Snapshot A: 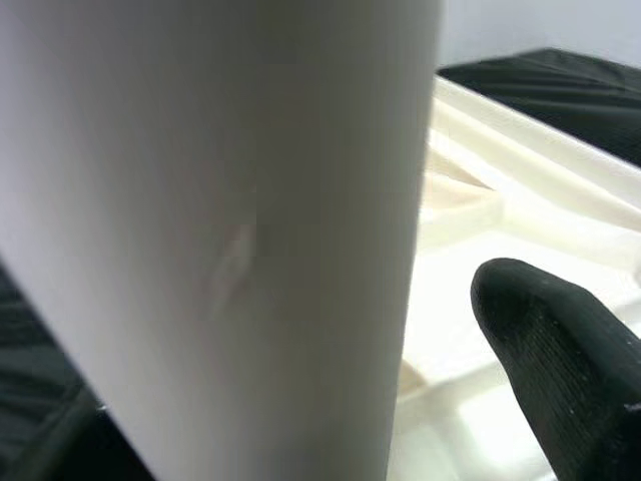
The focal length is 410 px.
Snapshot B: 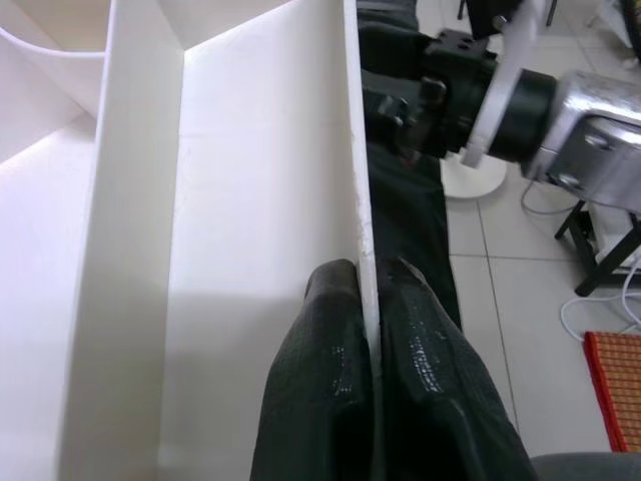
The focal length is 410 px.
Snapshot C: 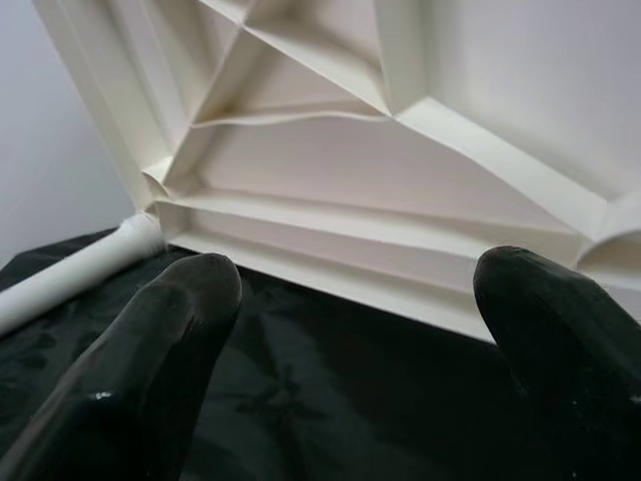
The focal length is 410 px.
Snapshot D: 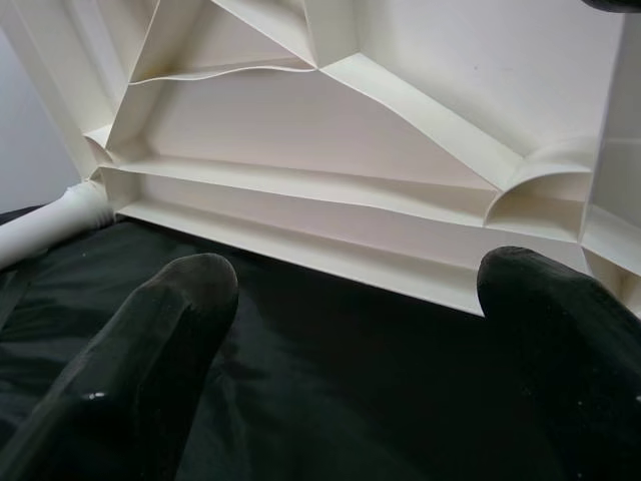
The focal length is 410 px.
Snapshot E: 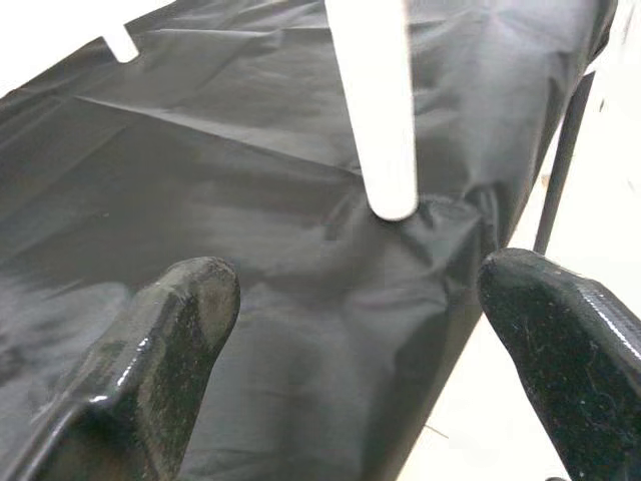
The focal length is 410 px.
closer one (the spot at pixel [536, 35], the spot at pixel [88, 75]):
the spot at pixel [536, 35]
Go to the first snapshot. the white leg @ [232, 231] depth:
7.9cm
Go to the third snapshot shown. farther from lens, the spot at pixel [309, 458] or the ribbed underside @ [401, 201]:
the ribbed underside @ [401, 201]
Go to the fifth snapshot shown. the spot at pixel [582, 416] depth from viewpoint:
6.7cm
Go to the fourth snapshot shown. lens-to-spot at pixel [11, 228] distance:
40.8cm
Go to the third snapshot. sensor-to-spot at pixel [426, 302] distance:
27.9cm
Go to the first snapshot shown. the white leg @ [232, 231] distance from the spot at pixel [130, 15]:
4.2cm
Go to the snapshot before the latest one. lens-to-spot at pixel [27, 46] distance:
35.1cm
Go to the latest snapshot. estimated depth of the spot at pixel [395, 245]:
20.5cm
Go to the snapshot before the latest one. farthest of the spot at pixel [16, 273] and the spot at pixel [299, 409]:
the spot at pixel [16, 273]
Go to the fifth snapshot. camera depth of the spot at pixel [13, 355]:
20.5cm
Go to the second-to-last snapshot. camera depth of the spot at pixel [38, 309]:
31.8cm
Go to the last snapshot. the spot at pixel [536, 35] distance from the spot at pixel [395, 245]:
21.9cm
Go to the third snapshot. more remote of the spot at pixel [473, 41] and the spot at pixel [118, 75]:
the spot at pixel [118, 75]
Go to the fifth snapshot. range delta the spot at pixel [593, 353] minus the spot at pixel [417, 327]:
-11.7cm
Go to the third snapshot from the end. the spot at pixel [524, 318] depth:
7.8cm
